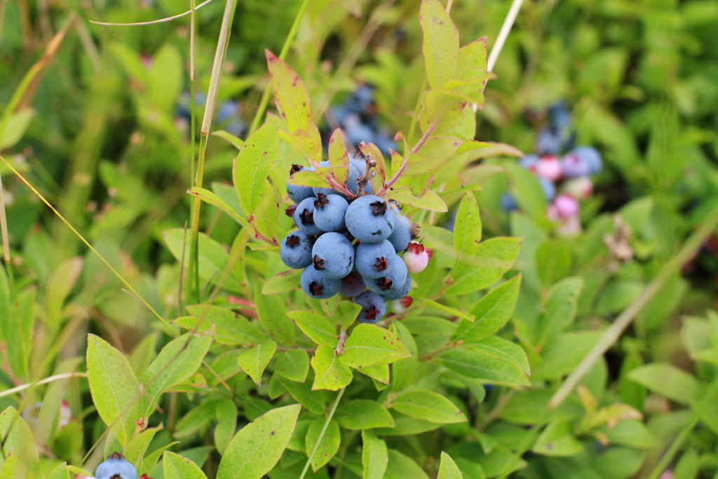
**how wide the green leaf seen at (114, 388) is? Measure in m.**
0.009m

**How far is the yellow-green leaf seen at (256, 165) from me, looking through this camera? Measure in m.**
0.140m

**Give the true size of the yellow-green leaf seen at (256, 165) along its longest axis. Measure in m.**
0.019m

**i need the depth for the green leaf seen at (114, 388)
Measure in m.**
0.146m

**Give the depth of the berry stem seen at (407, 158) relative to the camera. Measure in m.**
0.134m

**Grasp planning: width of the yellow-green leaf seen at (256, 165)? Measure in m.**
0.007m

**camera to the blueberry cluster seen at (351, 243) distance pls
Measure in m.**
0.134m

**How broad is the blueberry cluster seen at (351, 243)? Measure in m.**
0.023m

